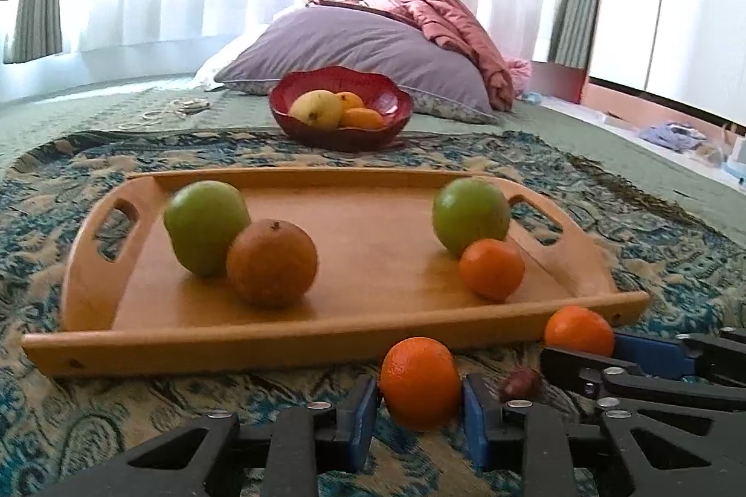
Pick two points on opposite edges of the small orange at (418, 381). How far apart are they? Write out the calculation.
True size: about 3.1 cm
Endpoints: (405, 339), (434, 429)
Apparent size = sqrt((434 - 405)^2 + (429 - 339)^2) = 95 px
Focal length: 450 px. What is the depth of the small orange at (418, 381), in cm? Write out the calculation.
Depth = focal length * true size / apparent size = 450 * 3.1 / 95 = 14.7 cm
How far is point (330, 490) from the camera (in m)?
0.16
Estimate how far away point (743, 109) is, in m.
1.02
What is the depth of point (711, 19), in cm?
103.3
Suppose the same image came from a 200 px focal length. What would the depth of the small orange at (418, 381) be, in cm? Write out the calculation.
Depth = focal length * true size / apparent size = 200 * 3.1 / 95 = 6.5 cm
